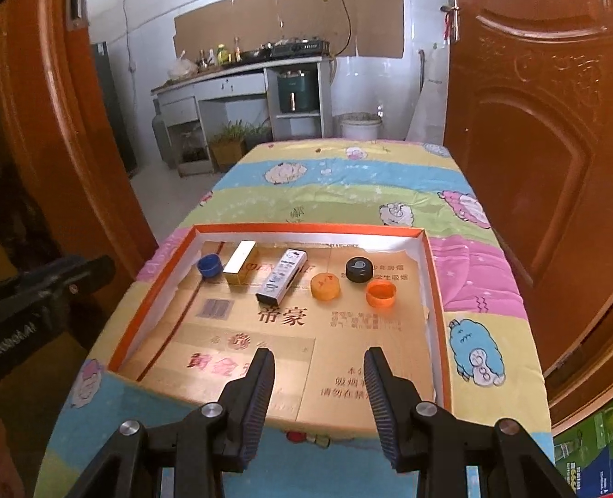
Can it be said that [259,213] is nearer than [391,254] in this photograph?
No

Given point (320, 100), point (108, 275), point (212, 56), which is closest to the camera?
point (108, 275)

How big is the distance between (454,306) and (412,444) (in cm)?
23.4

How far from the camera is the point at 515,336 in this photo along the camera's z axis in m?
0.219

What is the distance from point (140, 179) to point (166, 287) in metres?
2.511

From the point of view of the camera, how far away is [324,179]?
0.502 meters

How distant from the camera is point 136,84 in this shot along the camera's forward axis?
6.599 ft

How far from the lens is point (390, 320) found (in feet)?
0.829

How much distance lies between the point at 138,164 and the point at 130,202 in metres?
2.806

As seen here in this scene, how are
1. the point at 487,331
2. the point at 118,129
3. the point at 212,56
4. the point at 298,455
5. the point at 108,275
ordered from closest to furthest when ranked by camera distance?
the point at 108,275
the point at 298,455
the point at 487,331
the point at 212,56
the point at 118,129

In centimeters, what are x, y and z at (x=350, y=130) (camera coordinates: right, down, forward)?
(26.9, -76.5, 168.9)

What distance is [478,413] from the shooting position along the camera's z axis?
0.171m

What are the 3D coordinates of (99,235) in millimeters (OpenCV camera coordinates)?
(-275, -26, 303)

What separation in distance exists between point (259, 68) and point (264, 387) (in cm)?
179.2

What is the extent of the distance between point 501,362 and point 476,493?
0.409 feet

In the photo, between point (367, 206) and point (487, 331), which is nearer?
point (487, 331)

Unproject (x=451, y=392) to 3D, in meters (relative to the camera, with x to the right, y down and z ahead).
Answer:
(0.102, 0.100, 0.162)

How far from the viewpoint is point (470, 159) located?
0.793 meters

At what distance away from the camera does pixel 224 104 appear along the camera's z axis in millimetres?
1873

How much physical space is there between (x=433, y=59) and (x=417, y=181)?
1.251 metres

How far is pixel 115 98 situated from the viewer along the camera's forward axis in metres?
1.973

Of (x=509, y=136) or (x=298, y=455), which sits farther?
(x=509, y=136)

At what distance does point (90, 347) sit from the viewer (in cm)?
28.3
